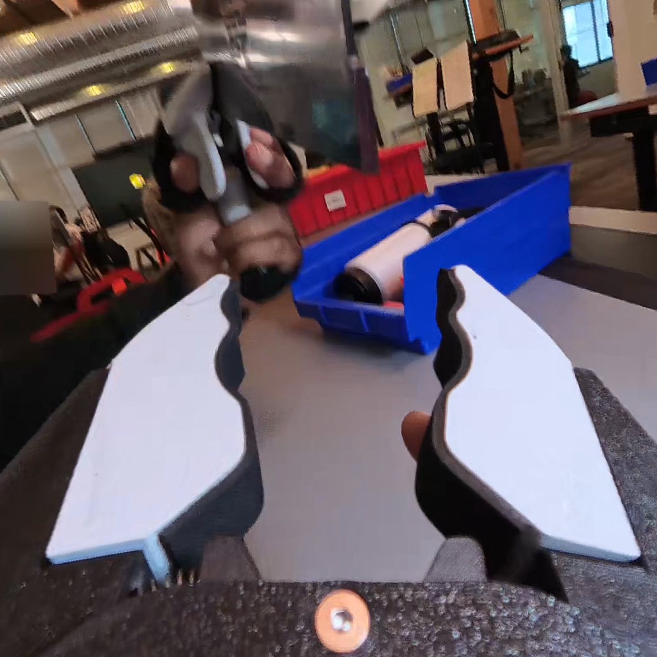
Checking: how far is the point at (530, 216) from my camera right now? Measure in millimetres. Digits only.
467
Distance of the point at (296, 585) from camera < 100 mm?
yes
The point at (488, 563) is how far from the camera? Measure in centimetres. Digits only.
6.9
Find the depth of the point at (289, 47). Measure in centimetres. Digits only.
15.5
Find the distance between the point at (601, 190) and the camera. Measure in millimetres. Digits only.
3264
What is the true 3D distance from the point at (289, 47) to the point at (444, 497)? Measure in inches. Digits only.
6.1
